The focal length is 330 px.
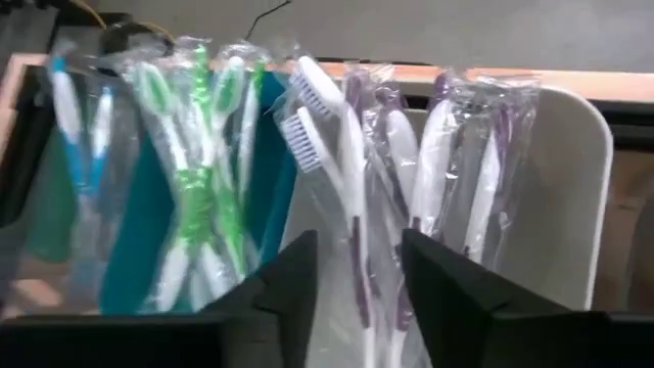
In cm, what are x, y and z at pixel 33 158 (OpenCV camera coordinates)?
(-36.3, -3.0, 39.6)

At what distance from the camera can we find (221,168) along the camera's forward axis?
204 millimetres

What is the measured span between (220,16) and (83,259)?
163.5 cm

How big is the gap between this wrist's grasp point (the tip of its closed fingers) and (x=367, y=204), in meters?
0.055

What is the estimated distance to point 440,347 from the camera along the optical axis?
0.253 ft

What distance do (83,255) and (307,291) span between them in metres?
0.285

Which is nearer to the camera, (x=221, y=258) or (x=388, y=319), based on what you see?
(x=388, y=319)

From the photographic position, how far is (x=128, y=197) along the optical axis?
0.234m

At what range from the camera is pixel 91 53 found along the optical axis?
0.285 metres

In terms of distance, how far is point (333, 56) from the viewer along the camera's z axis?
4.268 feet

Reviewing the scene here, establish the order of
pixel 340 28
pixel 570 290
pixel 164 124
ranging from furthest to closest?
pixel 340 28
pixel 164 124
pixel 570 290

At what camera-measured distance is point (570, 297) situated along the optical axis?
4.49 inches

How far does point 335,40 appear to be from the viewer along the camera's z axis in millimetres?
1309

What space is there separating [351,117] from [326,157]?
23 millimetres

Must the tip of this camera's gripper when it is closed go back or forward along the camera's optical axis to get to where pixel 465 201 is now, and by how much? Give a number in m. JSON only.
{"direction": "forward", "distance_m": 0.030}

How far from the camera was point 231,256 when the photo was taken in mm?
211

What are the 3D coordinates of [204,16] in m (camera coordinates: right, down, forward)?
(-0.648, -0.839, 1.652)

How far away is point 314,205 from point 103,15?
251.9 cm

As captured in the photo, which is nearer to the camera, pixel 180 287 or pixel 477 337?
pixel 477 337

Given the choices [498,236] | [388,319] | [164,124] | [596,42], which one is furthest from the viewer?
[596,42]

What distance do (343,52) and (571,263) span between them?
128.6cm

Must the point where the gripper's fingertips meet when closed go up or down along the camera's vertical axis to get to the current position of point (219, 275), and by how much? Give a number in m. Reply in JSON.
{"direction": "down", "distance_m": 0.042}

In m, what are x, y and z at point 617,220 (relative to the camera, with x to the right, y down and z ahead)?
(0.147, 0.019, 0.170)

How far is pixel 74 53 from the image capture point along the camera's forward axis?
276mm

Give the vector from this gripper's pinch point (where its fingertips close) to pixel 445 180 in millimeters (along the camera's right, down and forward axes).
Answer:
(37, -20, 33)

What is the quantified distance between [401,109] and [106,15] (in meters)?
2.525
